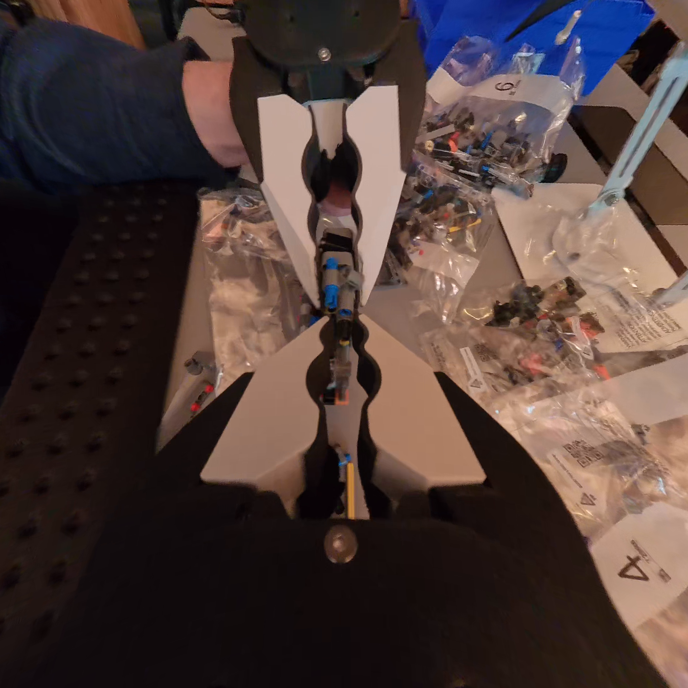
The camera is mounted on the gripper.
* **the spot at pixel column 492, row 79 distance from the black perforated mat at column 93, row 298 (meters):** 0.49
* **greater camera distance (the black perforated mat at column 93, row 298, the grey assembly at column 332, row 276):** black perforated mat
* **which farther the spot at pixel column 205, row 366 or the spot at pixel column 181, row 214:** spot at pixel column 181, row 214
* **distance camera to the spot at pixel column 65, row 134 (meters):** 0.24
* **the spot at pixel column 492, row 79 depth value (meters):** 0.35
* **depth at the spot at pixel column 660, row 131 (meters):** 0.43
